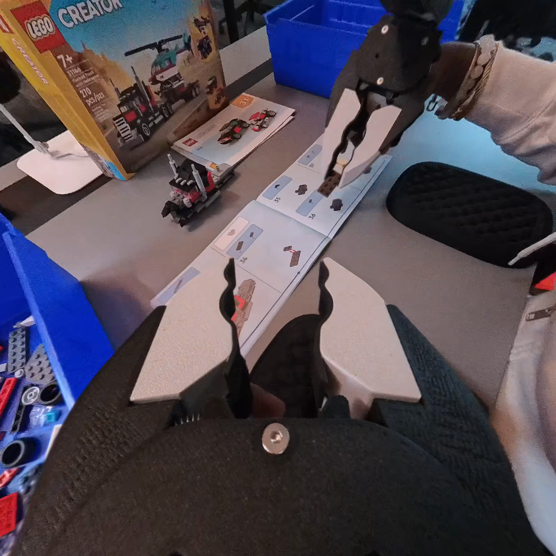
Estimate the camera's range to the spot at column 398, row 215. 30.6 centimeters
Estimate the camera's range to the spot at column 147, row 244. 31.0 centimeters
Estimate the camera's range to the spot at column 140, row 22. 29.1 centimeters
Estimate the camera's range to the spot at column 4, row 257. 22.7 centimeters
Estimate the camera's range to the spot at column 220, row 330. 8.0 centimeters
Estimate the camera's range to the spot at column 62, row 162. 39.7 centimeters
